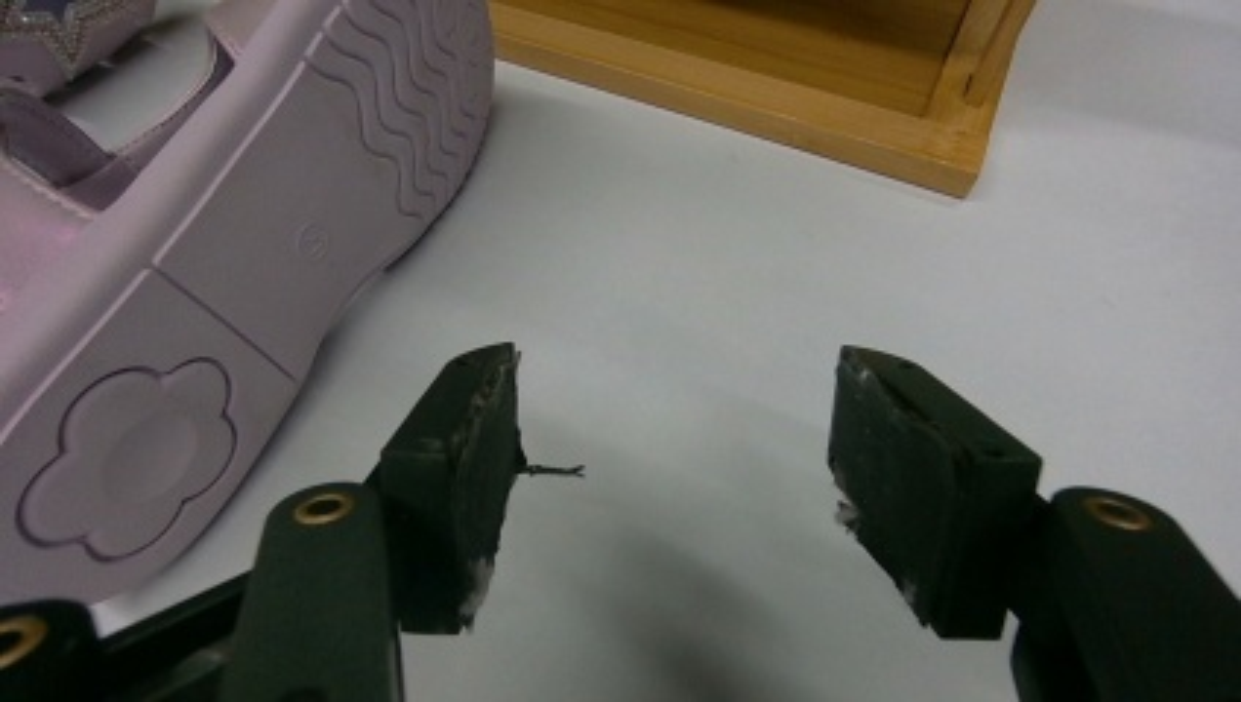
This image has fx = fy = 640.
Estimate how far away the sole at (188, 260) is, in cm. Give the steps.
Physical size ≈ 4.8 cm
Opposite edges: (115, 206), (314, 354)
Apparent size = √((314 - 115)² + (354 - 206)²) = 248 px
Depth = focal length × physical size / apparent size = 640 × 4.8 / 248 = 12.4 cm
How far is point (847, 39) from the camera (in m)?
0.229
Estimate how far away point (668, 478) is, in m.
0.137
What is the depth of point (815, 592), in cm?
12.3
